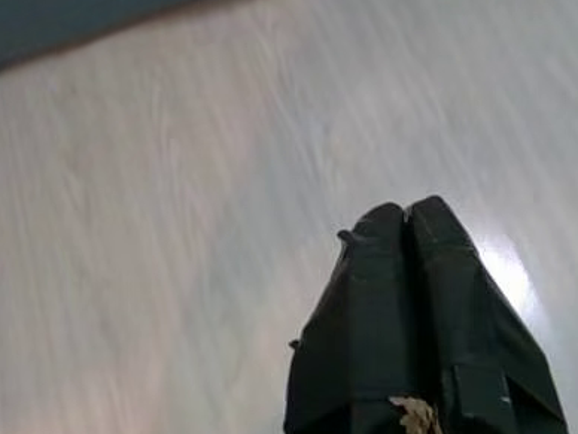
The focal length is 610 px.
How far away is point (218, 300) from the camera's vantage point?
71.7 cm

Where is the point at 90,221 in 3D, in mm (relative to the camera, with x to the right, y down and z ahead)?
(-240, 4, 765)

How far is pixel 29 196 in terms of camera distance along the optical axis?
0.796 metres

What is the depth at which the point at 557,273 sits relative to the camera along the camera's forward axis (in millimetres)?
696

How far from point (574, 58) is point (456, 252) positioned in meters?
0.826

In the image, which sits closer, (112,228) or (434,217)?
(434,217)

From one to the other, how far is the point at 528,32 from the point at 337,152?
12.48 inches

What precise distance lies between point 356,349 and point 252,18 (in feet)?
2.705

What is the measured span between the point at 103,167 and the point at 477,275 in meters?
0.764

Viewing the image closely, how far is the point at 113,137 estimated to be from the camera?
0.809 m

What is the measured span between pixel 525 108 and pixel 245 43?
15.25 inches

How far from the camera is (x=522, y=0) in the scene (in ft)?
2.619

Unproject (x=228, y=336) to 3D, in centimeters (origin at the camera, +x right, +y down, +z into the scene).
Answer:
(-6.6, 13.2, 70.3)

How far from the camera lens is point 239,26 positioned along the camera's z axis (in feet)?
2.743

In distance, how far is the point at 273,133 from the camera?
767mm

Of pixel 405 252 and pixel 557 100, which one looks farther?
pixel 557 100

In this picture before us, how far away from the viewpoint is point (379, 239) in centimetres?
8.5

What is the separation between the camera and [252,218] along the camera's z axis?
74.2 cm

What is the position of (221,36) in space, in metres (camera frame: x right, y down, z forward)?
(-0.095, -0.252, 0.838)

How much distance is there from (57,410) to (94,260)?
16.5cm

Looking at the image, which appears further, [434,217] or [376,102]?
[376,102]
